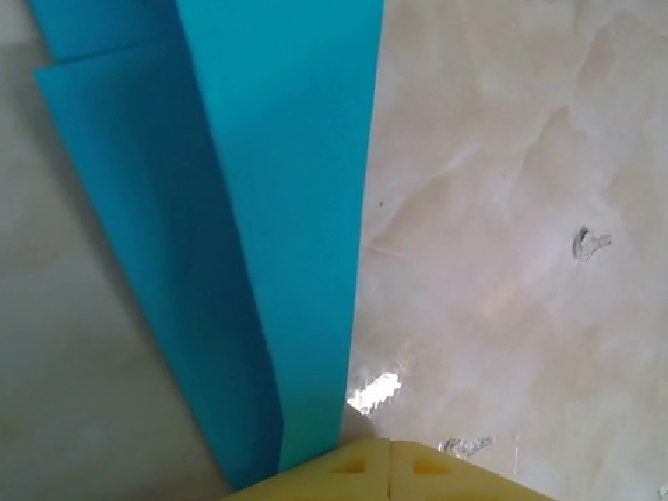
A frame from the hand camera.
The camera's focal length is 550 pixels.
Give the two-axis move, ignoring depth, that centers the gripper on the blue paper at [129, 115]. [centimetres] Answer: 3.2 left, then 5.9 up
